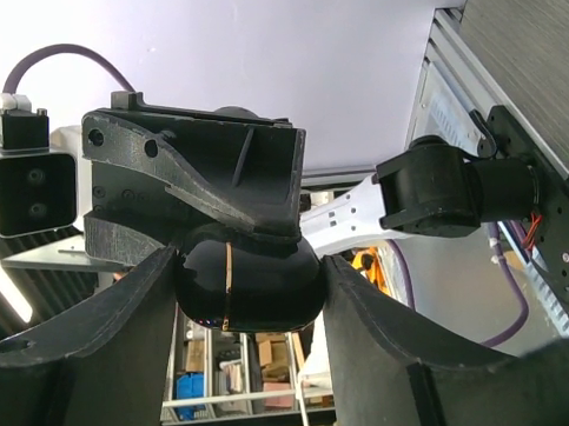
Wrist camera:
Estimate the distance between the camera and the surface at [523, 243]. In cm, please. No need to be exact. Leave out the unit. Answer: 48
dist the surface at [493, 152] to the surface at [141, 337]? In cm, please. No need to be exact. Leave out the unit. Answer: 49
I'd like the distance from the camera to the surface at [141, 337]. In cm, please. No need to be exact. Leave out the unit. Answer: 10
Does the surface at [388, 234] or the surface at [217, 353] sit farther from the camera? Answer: surface at [217, 353]
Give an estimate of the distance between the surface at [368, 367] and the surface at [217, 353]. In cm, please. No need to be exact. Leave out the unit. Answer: 400
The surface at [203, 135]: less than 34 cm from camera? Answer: Yes.
